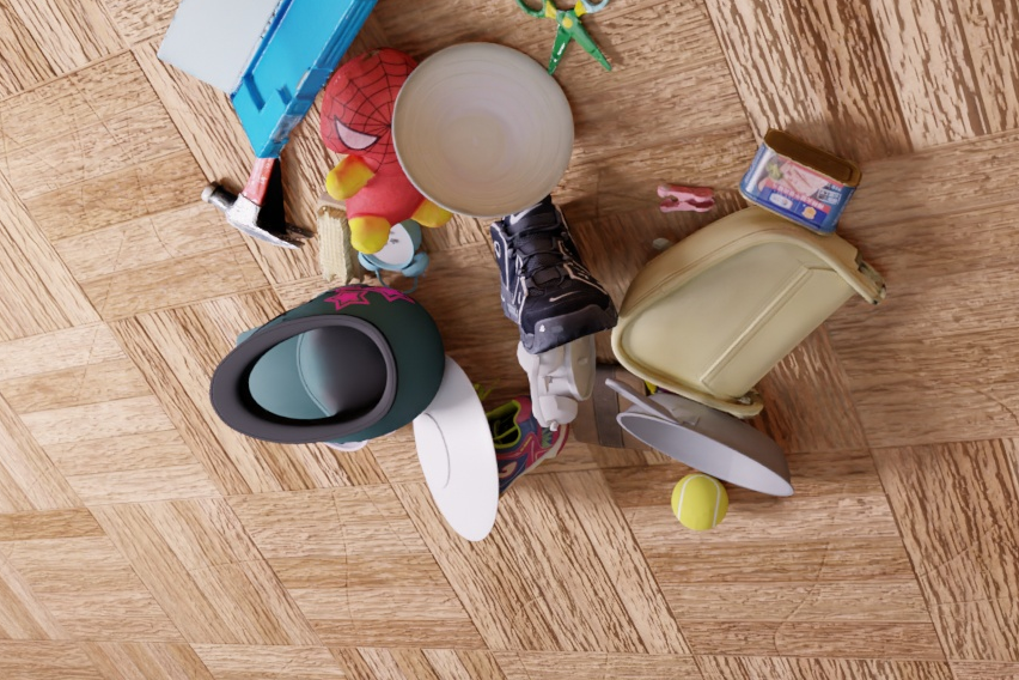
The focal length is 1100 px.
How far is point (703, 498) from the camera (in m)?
1.240
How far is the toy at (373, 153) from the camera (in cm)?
112.7
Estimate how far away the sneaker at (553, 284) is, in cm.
108.4
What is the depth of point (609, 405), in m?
1.258
